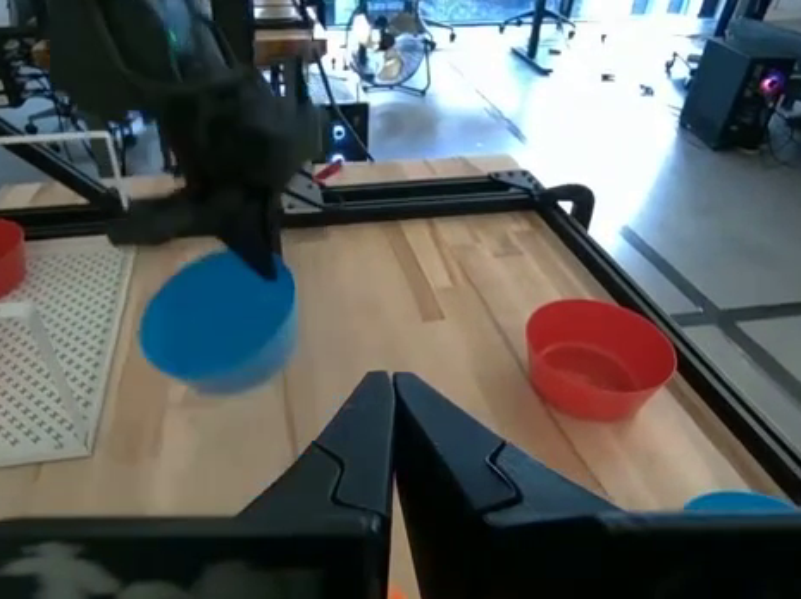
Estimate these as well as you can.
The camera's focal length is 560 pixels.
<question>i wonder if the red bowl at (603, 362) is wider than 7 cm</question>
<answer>Yes.</answer>
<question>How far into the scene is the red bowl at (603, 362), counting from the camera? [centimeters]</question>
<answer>About 50.8 cm.</answer>
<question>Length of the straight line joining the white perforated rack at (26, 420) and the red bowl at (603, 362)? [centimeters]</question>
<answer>About 49.7 cm.</answer>
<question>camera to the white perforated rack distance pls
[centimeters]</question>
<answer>About 45.0 cm.</answer>
